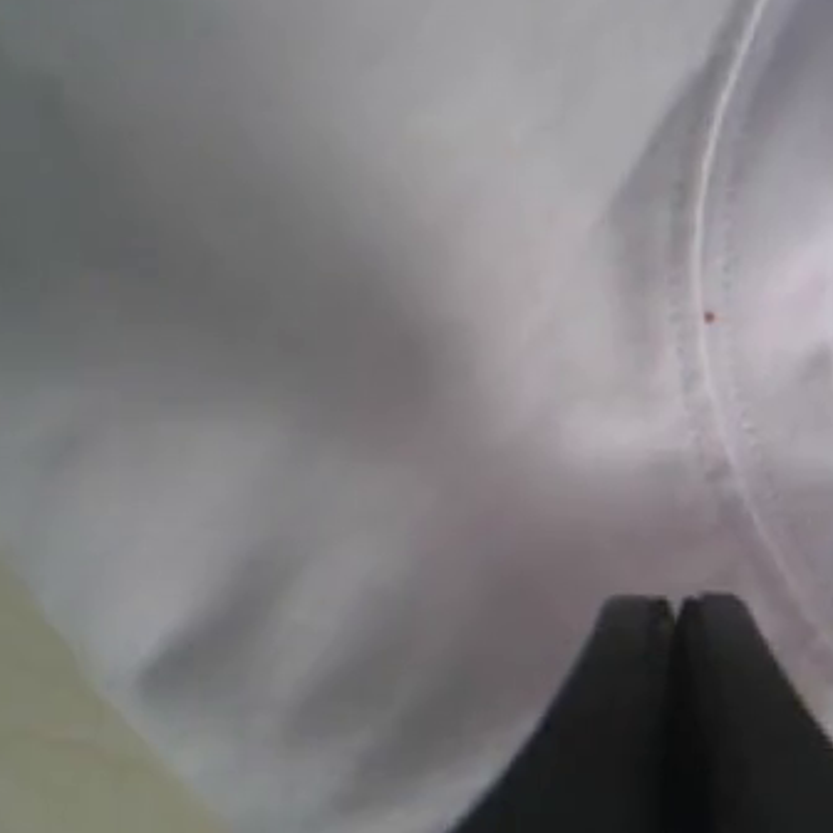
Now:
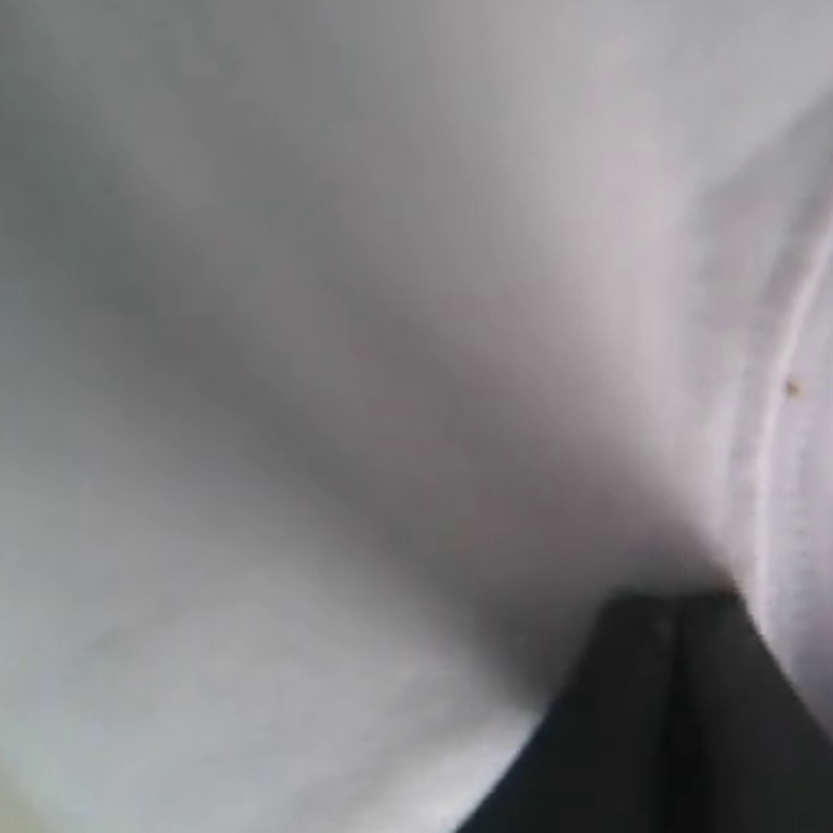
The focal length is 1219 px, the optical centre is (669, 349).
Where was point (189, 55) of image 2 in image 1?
out of view
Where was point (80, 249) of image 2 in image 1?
out of view
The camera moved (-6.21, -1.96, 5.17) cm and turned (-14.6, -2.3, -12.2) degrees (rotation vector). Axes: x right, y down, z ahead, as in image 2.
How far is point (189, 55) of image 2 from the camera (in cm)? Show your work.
Same point in image 1: out of view, so can't triangulate
Depth ≈ 9.5 cm
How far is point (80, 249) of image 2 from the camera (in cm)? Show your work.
Same point in image 1: out of view, so can't triangulate
Depth ≈ 10.0 cm
